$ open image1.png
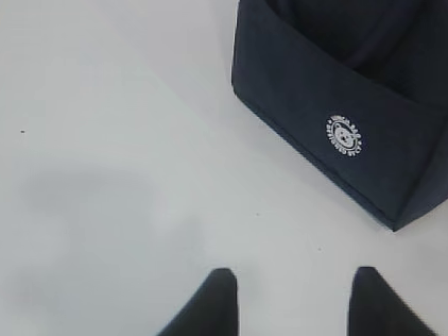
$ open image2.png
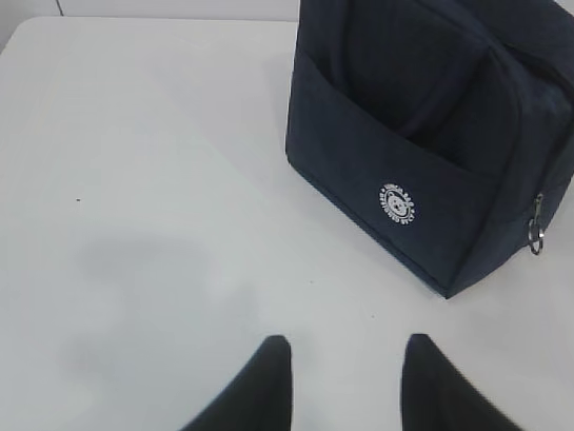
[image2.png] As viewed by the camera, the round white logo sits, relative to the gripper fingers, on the right.
